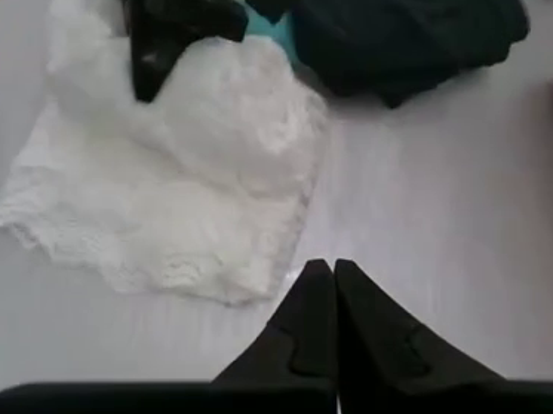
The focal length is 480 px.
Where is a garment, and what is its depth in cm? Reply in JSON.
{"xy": [177, 177], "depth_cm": 45.6}
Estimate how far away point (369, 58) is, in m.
0.48
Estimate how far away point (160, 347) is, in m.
0.40
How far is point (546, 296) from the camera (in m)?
0.50
